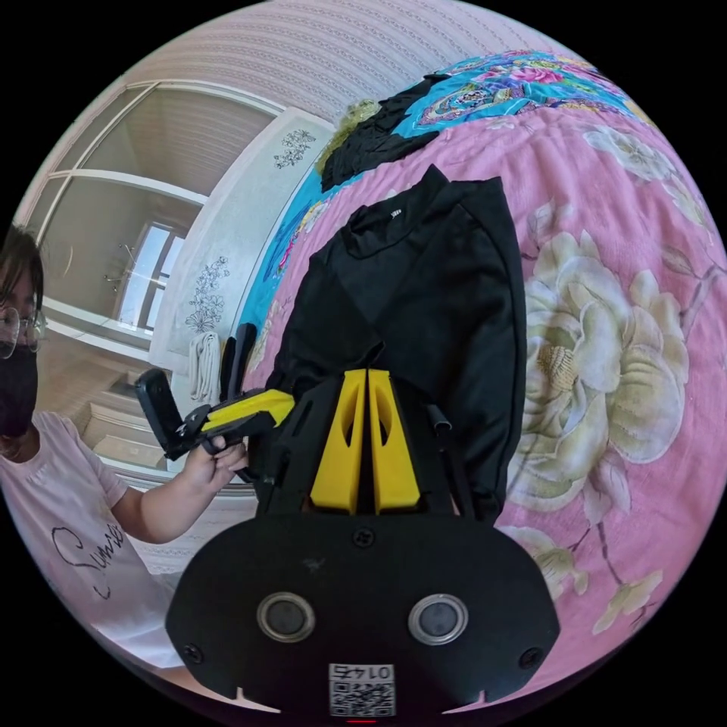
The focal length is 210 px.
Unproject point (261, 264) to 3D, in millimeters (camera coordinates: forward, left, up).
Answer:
(1049, 588, 611)

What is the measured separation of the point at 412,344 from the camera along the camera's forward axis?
19.4cm

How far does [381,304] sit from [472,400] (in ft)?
0.492

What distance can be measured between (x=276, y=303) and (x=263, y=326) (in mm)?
135

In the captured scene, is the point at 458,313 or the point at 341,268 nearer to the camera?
the point at 458,313

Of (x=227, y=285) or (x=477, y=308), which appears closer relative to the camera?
(x=477, y=308)

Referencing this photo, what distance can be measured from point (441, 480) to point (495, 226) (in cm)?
18.8

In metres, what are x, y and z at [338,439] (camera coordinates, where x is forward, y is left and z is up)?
(0.077, 0.010, -0.025)

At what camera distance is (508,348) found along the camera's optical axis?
12.7 centimetres

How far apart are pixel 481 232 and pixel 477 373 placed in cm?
12.0

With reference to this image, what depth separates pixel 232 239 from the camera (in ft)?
3.066

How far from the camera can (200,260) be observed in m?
0.876

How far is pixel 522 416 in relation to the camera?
11.6cm

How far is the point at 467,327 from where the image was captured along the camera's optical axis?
6.04 inches

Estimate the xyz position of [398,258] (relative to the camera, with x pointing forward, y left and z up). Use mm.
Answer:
(232, -41, 134)

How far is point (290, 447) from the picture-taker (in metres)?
0.073

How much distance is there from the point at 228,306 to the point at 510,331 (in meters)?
1.294

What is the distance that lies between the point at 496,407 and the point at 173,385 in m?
1.575

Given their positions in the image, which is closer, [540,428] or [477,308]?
[540,428]

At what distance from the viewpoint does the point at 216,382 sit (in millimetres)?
718

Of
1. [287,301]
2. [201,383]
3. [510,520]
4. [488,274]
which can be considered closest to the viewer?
[510,520]

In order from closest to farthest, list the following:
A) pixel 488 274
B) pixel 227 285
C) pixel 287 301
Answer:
1. pixel 488 274
2. pixel 287 301
3. pixel 227 285

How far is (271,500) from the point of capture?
0.186 feet
